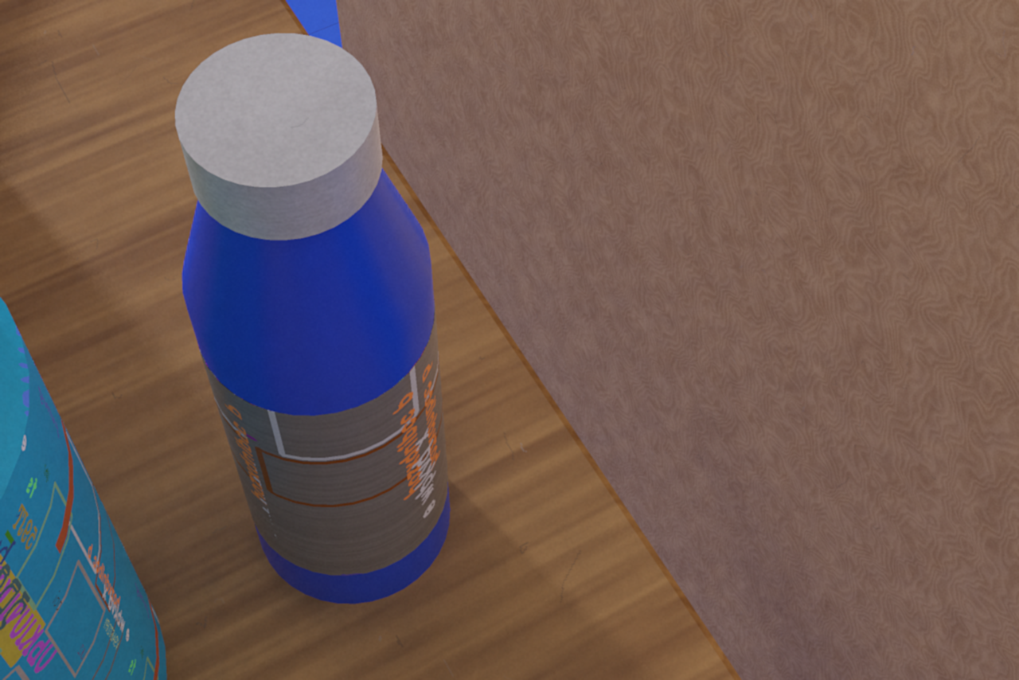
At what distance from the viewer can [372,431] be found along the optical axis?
0.932 ft

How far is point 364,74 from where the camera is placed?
242 millimetres

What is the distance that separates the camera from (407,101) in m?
1.253

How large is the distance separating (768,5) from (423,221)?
0.336 metres

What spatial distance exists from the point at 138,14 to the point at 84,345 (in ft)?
0.350

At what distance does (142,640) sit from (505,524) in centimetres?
8.5

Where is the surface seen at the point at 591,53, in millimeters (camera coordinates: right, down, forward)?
(45, -158, 882)

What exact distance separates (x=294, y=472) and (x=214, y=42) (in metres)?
0.177

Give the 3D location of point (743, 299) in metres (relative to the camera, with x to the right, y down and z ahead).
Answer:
(0.123, -0.021, 0.840)

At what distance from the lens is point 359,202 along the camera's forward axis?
243mm

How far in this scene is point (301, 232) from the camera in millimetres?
241

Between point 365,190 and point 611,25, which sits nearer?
point 365,190

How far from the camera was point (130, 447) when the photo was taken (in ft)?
1.193

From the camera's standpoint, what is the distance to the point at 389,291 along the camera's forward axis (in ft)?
0.856

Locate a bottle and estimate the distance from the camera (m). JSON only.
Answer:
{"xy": [314, 317], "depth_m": 0.255}

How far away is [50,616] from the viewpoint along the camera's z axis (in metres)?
0.256

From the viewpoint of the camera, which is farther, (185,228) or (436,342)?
(185,228)

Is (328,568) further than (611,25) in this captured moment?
No
